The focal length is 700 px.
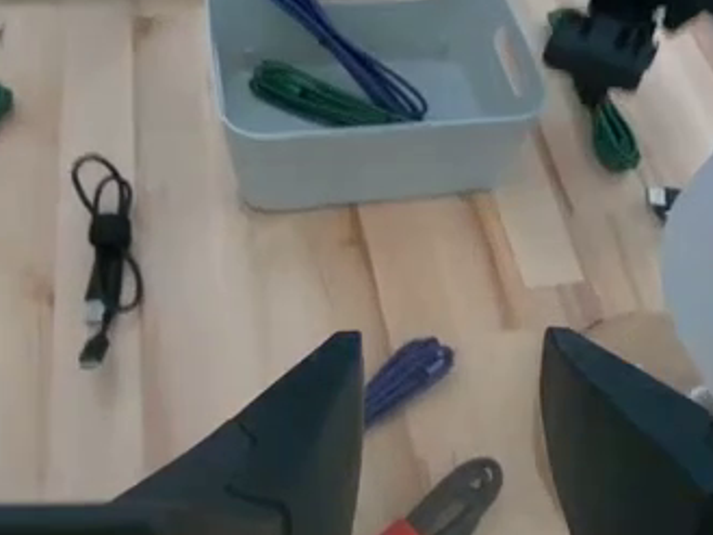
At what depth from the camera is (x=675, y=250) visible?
23.9 centimetres

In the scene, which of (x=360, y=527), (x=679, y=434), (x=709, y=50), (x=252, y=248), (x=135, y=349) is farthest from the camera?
(x=709, y=50)

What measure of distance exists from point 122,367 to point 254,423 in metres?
0.344

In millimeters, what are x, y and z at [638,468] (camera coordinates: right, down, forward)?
(30, 21, 73)

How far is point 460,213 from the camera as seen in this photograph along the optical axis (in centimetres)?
46.7

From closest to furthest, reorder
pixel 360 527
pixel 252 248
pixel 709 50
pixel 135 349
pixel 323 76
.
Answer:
pixel 360 527 < pixel 135 349 < pixel 252 248 < pixel 323 76 < pixel 709 50

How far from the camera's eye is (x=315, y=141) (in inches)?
15.28

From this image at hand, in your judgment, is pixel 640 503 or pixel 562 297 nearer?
pixel 640 503

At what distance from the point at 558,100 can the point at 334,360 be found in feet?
1.598

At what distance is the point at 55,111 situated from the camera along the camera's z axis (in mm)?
481

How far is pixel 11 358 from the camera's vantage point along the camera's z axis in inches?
15.38

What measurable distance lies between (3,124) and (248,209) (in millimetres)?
175

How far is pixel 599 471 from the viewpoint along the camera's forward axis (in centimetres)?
8.3

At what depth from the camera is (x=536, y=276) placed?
447mm

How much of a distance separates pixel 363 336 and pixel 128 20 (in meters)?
0.308

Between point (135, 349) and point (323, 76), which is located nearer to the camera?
point (135, 349)

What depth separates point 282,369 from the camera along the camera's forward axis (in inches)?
15.81

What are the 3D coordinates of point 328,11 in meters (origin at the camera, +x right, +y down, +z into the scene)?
(-0.019, -0.178, 0.481)

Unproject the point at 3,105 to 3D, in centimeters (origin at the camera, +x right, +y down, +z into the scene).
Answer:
(-23.2, -10.7, 46.7)

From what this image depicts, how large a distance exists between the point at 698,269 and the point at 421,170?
0.230 m

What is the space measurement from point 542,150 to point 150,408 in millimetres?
317

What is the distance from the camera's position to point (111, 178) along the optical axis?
1.496 ft

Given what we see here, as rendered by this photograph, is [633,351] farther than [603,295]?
No
